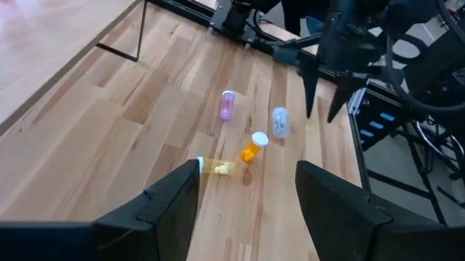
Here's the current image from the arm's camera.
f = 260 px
[request] how much further forward from the gripper tips to the white cap at (260, 138)
Answer in a sentence.
[reply] The white cap at (260, 138) is 30.3 cm ahead.
[request] What is the remaining forward travel for the fingers to reach the pink bottle at (228, 94)? Tell me briefly.
[reply] 43.3 cm from the fingertips.
[request] Which direction and how far sideways to align the fingertips with the white cap at (260, 138)? Tell me briefly.
[reply] 4.1 cm to the right or so.
